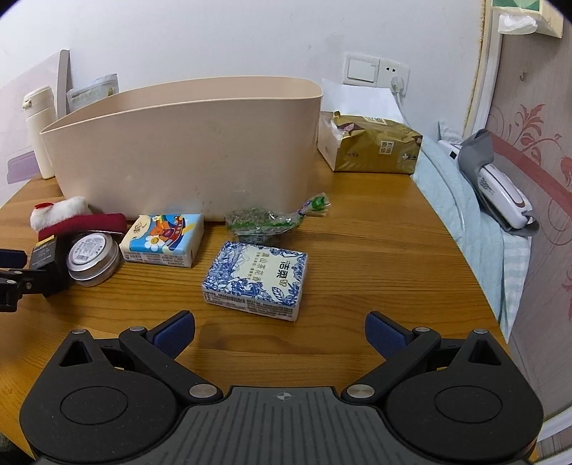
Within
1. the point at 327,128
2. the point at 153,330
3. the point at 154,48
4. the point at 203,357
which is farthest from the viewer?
the point at 154,48

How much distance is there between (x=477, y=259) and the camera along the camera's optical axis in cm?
36.4

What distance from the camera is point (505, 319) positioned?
14.42 inches

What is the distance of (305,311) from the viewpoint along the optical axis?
0.587ft

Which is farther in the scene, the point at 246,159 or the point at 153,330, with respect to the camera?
the point at 246,159

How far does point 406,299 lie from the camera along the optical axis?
0.188 m

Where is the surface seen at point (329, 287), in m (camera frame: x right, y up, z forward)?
(0.034, -0.027, 0.196)

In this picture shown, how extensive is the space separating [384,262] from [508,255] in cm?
35.1

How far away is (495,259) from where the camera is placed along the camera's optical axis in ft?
1.190

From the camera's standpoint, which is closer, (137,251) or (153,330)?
(153,330)

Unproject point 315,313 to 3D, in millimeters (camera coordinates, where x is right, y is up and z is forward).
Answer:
(21, -42, 178)

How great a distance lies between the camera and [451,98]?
0.543 m

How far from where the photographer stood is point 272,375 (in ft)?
0.471

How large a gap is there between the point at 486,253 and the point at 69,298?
22.32 inches

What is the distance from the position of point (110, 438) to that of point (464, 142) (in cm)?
71.3

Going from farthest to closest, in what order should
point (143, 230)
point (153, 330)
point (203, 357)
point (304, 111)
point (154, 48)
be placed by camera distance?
point (154, 48), point (143, 230), point (304, 111), point (203, 357), point (153, 330)

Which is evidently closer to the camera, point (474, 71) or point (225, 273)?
point (225, 273)

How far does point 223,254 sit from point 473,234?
1.296 ft

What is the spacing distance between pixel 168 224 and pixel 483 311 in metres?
0.279

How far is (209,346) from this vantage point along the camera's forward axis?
15.5 cm

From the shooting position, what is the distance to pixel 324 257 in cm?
22.0

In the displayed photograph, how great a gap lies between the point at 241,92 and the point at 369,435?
1.254 feet

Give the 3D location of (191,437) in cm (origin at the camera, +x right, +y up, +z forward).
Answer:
(-1.8, -3.6, 4.1)
